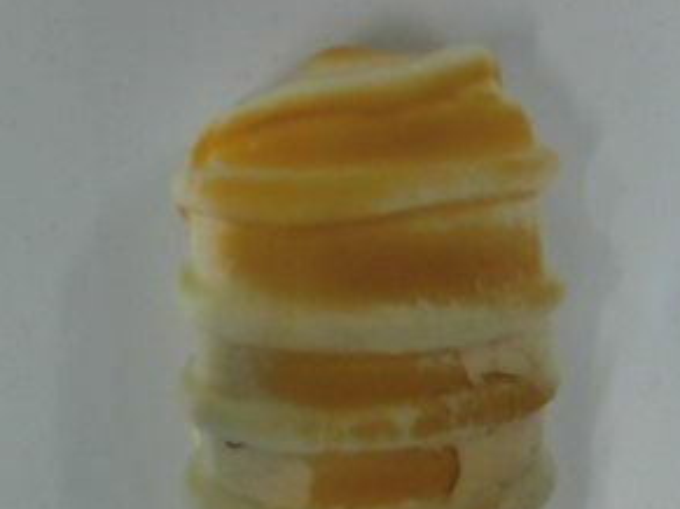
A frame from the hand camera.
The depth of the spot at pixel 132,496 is 0.220 m.
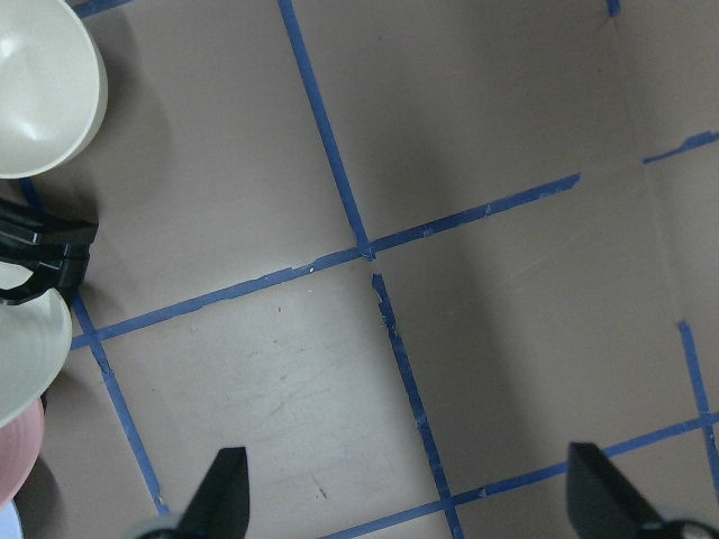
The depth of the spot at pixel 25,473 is 0.406 m.
